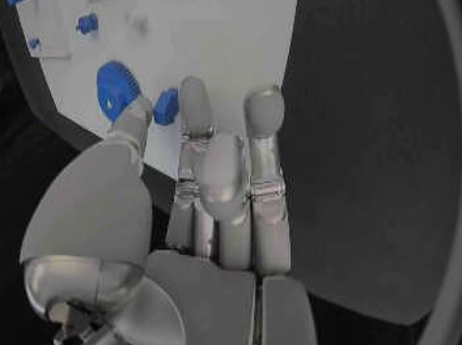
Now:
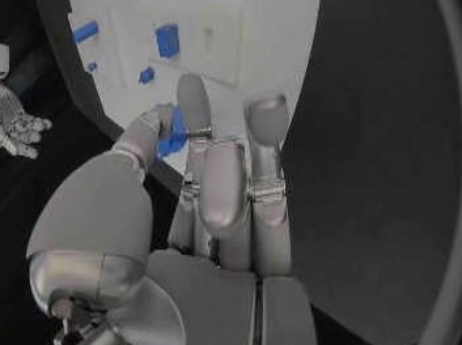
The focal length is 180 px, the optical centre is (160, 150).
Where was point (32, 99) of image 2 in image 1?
out of view
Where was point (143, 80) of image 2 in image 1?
[82, 28]
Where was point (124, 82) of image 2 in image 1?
[69, 51]
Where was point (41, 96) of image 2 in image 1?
[4, 110]
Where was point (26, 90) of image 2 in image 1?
out of view
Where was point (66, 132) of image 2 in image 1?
[30, 148]
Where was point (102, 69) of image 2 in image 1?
[45, 42]
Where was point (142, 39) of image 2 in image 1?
out of view
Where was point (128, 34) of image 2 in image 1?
out of view
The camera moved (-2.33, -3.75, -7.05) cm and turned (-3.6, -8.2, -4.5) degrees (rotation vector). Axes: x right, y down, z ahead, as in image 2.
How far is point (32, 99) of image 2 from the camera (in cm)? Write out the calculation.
In image 1: out of view, so can't triangulate
Depth: about 112.5 cm
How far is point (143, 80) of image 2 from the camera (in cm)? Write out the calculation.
In image 1: (82, 28)
Lens distortion: too large to triangulate
Depth: about 21.6 cm
